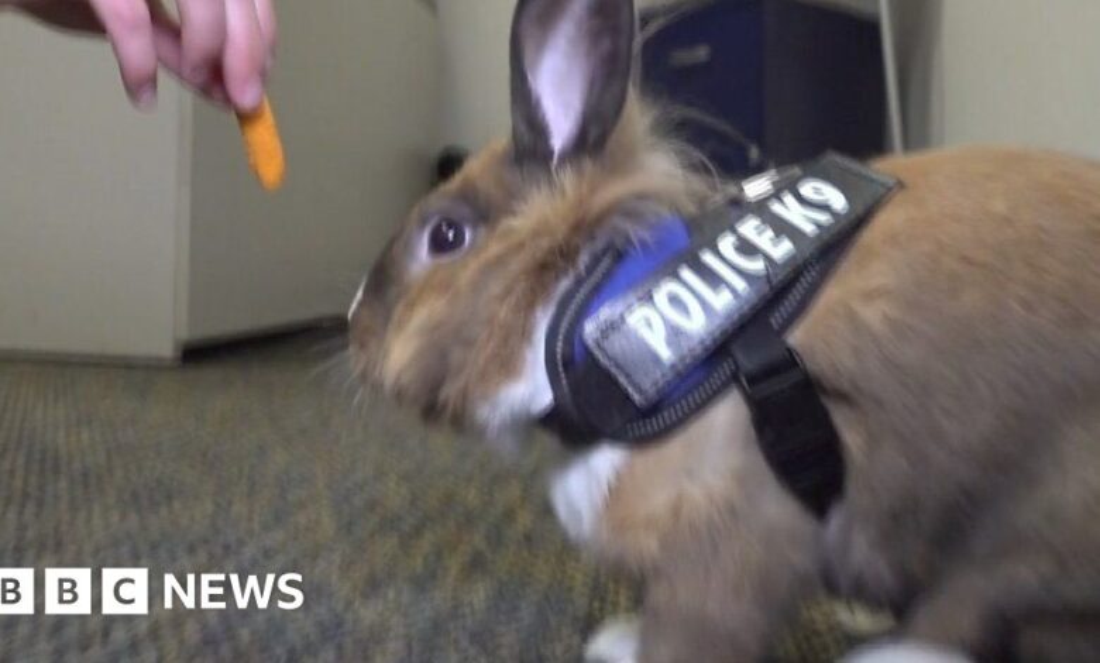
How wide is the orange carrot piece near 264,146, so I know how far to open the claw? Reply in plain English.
Around 1.3 centimetres, I'd say.
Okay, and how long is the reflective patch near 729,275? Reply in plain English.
Looks like 11.7 centimetres.
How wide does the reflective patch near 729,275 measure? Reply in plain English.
3.4 centimetres or so.
